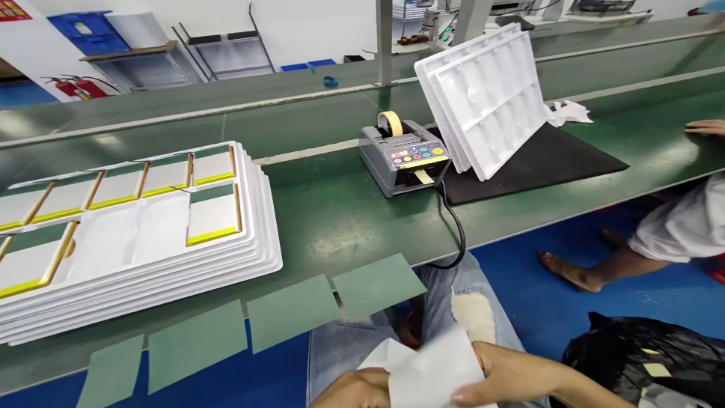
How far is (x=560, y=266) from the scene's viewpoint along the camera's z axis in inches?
44.24

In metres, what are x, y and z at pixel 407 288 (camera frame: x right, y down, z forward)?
(0.067, 0.165, 0.370)

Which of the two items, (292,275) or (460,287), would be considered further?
(460,287)

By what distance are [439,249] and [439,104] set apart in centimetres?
33.2

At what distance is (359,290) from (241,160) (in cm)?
36.0

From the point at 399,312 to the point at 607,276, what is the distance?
3.450ft

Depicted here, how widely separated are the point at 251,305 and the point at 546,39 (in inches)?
102.88

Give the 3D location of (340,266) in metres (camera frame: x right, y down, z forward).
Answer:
(-0.036, 0.132, 0.398)

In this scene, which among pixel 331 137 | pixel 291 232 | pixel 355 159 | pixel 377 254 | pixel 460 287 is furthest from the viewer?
pixel 331 137

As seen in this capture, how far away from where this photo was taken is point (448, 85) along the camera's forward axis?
37.0 centimetres

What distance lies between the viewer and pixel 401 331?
0.622 m

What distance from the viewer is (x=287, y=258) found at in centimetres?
41.9

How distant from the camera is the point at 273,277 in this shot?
40.0 cm

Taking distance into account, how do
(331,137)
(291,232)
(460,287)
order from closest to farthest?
1. (291,232)
2. (460,287)
3. (331,137)

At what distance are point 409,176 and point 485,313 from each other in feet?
1.197

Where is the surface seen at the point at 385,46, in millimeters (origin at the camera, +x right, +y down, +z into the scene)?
(79, -736, 750)

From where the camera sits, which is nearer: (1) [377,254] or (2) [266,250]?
(2) [266,250]

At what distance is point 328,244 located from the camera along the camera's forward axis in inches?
16.80

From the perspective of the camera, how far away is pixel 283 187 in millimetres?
523

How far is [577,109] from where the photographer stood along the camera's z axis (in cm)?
68.1

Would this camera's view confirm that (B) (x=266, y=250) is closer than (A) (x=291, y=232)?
Yes

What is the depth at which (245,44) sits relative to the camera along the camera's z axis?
246.6 centimetres

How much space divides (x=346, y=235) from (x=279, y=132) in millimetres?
493
